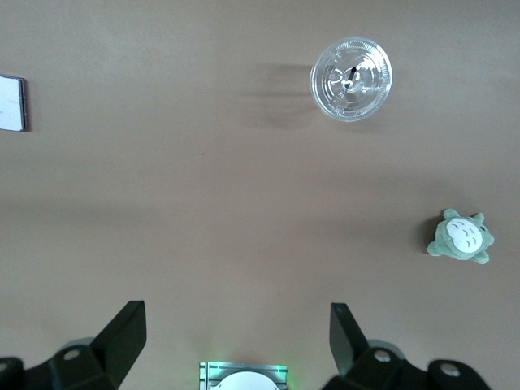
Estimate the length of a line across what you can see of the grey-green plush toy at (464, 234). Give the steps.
Physical size: about 11.0 cm
Edges: (436, 230), (493, 240)
Size in pixels = sqrt((493 - 436)^2 + (240 - 230)^2) = 58 px
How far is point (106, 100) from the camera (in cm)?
52.4
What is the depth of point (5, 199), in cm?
57.4
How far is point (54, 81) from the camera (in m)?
0.515
